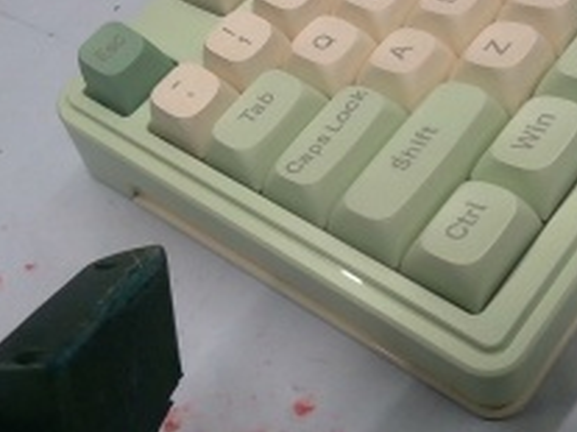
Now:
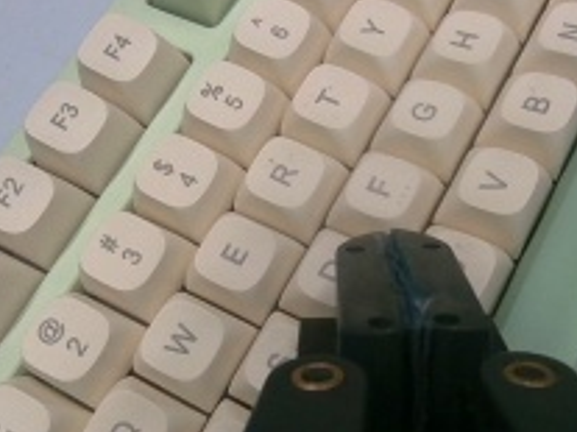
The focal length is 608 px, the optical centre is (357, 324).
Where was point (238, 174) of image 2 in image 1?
out of view
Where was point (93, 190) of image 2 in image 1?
out of view
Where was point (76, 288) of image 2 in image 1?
out of view
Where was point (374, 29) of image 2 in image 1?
out of view
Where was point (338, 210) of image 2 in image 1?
out of view
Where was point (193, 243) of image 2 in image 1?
out of view
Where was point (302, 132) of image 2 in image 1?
out of view
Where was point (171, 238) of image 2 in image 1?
out of view
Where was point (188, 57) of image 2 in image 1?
out of view
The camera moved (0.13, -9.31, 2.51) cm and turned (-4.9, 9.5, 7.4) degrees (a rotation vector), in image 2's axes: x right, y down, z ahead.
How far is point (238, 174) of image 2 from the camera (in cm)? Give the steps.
Same point in image 1: out of view, so can't triangulate
Estimated depth ~ 12.1 cm
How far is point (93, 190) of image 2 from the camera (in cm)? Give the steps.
Same point in image 1: out of view, so can't triangulate
Estimated depth ~ 12.5 cm
